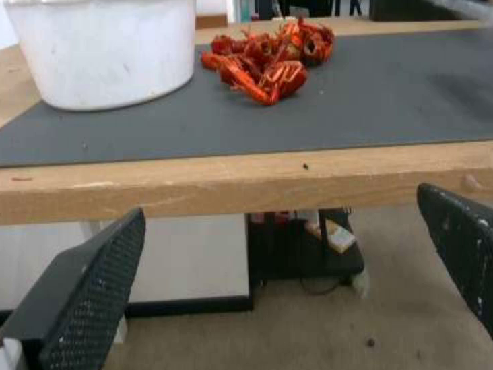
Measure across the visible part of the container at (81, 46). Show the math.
Physical size: about 18.3 cm
Opposite edges: (21, 51), (193, 39)
Apparent size = sqrt((193 - 21)^2 + (51 - 39)^2) = 172 px
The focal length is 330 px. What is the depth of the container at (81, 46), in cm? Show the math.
Depth = focal length * physical size / apparent size = 330 * 18.3 / 172 = 35.1 cm
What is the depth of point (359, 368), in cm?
100.5
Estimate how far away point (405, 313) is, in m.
1.143
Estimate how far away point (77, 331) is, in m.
0.074
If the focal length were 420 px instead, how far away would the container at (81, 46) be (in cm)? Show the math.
Depth = focal length * physical size / apparent size = 420 * 18.3 / 172 = 44.7 cm
